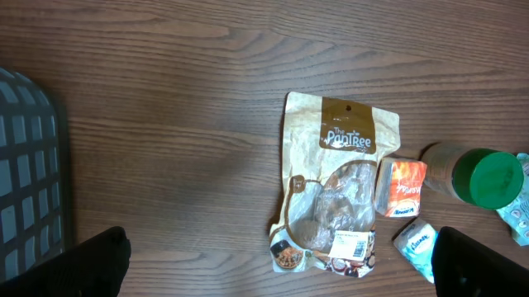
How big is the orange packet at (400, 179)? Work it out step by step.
Actual span ≈ 7.4 cm
Endpoints: (395, 216), (404, 159)
Span in the image = sqrt((404 - 395)^2 + (216 - 159)^2) = 58 px
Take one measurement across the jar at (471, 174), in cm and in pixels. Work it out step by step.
Actual span ≈ 6.2 cm
Endpoints: (466, 202), (476, 148)
Span in the image = sqrt((476 - 466)^2 + (202 - 148)^2) = 55 px
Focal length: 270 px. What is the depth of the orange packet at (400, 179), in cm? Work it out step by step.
Depth = focal length * actual span / span in the image = 270 * 7.4 / 58 = 34.4 cm
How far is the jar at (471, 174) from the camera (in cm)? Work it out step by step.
Depth = focal length * actual span / span in the image = 270 * 6.2 / 55 = 30.4 cm
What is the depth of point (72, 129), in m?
0.310
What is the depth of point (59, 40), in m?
0.296
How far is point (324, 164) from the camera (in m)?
0.327
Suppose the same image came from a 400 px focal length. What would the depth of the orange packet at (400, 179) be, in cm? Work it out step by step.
Depth = focal length * actual span / span in the image = 400 * 7.4 / 58 = 51.0 cm
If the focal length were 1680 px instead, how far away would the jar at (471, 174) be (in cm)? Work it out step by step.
Depth = focal length * actual span / span in the image = 1680 * 6.2 / 55 = 189.4 cm
